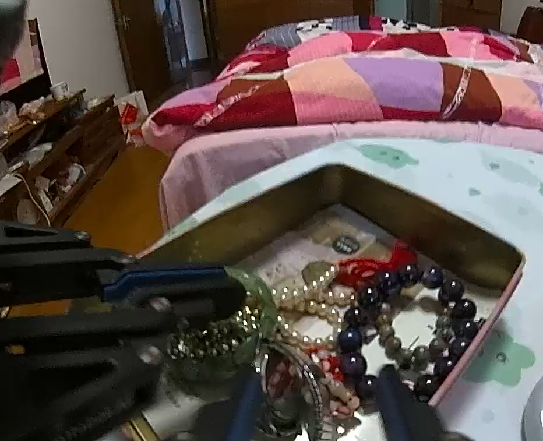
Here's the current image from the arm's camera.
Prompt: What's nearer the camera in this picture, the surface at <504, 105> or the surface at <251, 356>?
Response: the surface at <251, 356>

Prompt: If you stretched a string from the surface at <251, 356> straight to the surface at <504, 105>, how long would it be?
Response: ~98.3 cm

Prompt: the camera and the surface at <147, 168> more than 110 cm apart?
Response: yes

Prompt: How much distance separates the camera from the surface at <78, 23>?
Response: ~218.6 cm

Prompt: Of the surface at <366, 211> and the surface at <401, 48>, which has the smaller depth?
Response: the surface at <366, 211>

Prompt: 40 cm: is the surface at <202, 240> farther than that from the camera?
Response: no

